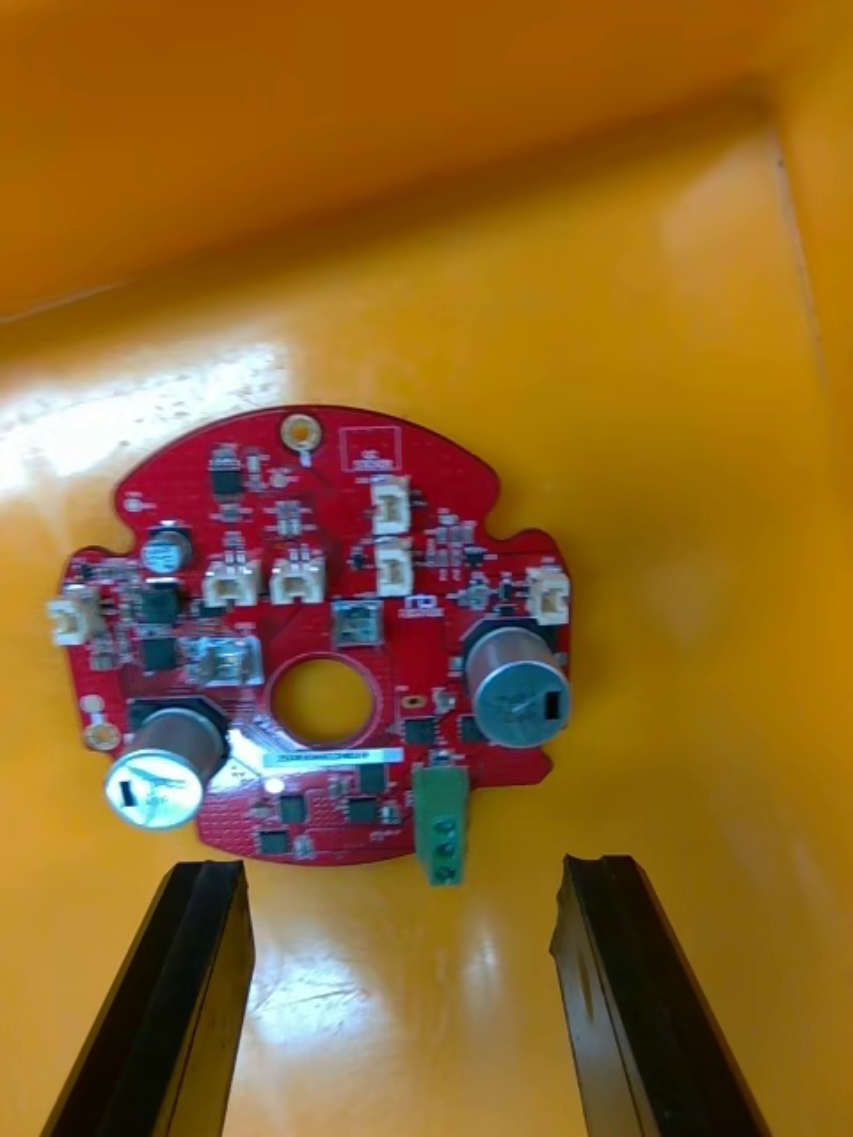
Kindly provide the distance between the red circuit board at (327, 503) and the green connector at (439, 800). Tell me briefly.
Around 5.7 centimetres.
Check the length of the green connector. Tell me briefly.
I'd guess 2.0 centimetres.
